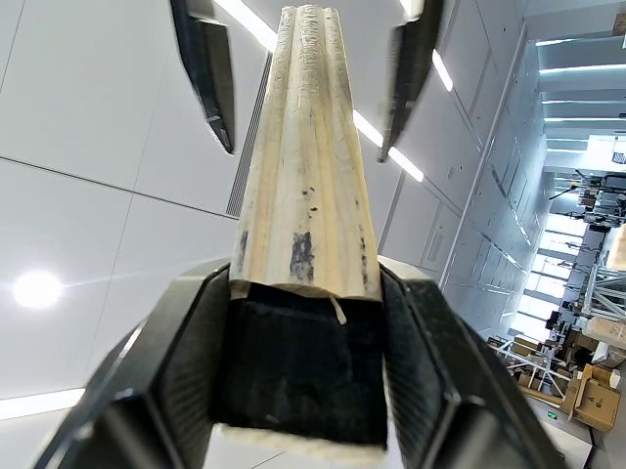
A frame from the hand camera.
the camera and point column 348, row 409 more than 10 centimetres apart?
no
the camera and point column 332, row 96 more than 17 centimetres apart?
no
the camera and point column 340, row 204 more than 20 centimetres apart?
no
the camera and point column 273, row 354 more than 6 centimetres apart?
yes
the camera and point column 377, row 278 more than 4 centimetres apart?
yes
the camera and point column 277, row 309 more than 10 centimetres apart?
no
